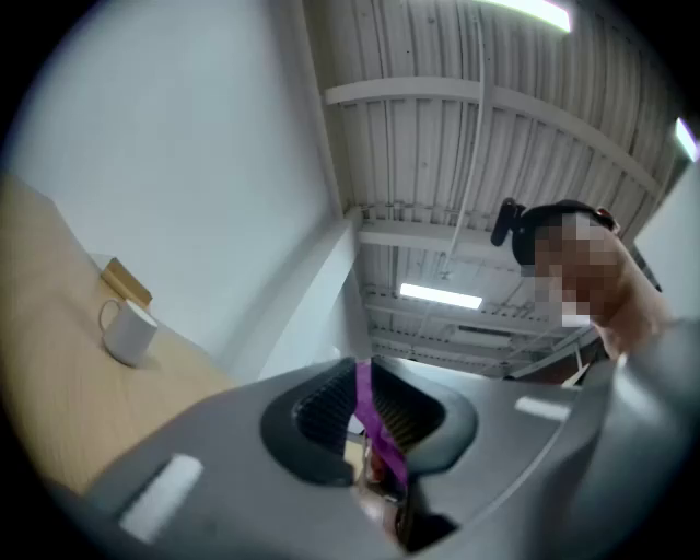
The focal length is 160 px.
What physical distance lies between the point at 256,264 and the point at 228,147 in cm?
74.5

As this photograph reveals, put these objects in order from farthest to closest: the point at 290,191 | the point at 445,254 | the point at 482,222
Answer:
the point at 445,254, the point at 482,222, the point at 290,191

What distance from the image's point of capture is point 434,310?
307.5 centimetres

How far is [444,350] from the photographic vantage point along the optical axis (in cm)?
361.3

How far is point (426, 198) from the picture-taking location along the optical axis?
5.663 ft

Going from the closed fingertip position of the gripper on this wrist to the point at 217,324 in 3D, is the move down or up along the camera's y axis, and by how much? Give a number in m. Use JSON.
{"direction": "down", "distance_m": 0.221}

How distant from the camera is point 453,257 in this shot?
7.119 feet

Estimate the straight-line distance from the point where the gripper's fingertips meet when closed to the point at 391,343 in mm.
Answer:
4718

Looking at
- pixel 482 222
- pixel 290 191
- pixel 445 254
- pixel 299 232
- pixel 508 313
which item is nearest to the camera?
pixel 290 191

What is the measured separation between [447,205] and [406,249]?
873 millimetres

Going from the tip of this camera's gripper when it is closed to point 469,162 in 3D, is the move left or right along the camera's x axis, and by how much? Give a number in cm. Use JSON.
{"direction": "right", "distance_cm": 109.9}

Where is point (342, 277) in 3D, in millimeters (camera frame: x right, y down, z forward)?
(-181, -1, 1826)

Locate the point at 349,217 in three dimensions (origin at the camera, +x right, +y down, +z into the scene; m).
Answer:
(-0.115, -0.716, 1.880)

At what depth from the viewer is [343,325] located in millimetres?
2758

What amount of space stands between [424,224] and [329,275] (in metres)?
1.340

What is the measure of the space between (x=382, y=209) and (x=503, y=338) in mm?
3734

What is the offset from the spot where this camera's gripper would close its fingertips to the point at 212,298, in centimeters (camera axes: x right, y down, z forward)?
(-82.5, 6.2, 62.7)

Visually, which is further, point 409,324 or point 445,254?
point 409,324

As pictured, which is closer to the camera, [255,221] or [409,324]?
[255,221]

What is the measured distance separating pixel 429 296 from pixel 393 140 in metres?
1.892

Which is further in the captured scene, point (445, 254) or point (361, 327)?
point (361, 327)

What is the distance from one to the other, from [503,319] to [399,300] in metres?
2.197

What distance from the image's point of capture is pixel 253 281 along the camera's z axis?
0.997m

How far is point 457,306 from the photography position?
2.988 metres

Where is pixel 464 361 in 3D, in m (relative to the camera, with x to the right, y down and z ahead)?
(2.941, 2.364, 3.856)

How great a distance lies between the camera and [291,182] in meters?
1.147

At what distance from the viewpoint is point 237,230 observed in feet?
2.740
